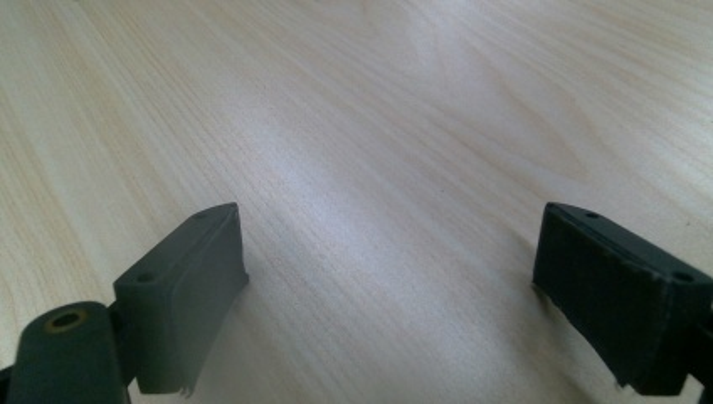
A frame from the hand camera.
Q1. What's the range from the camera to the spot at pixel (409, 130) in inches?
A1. approximately 4.9 in

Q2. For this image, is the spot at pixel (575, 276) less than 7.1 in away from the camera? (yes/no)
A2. yes

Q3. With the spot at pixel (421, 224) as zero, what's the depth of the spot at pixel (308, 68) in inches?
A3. approximately 1.3 in

